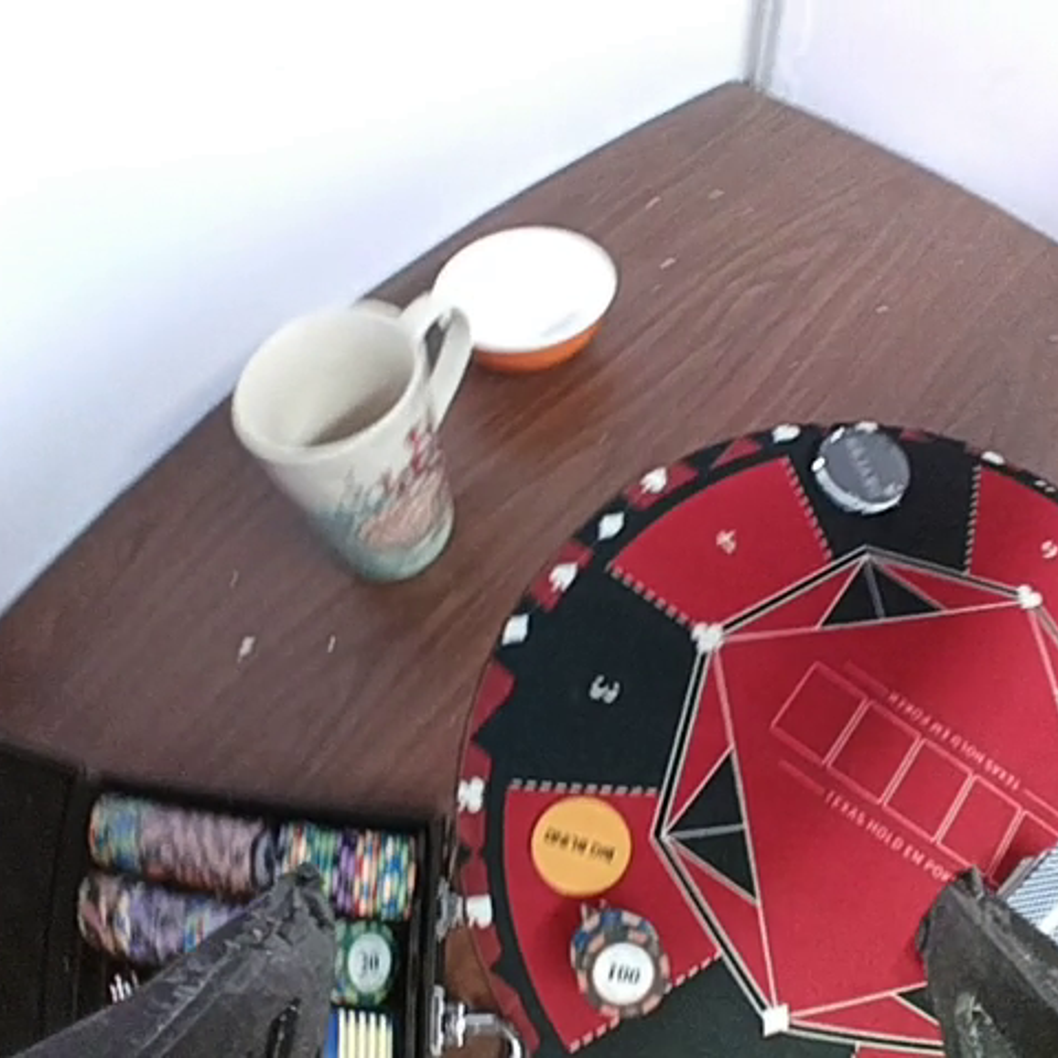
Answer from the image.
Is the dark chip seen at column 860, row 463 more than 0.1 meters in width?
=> No.
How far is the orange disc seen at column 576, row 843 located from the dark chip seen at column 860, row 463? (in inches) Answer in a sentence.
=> Going straight from the orange disc seen at column 576, row 843 to the dark chip seen at column 860, row 463 covers 11.2 inches.
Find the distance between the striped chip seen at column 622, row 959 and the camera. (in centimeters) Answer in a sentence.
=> Along the camera's viewing axis, the striped chip seen at column 622, row 959 is 28.8 centimeters out.
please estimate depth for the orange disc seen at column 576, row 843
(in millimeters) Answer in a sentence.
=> In camera coordinates, the orange disc seen at column 576, row 843 has a depth of 345 millimeters.
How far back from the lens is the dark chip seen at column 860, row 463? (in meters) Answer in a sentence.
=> From the viewpoint of this photo, the dark chip seen at column 860, row 463 is 0.452 meters away.
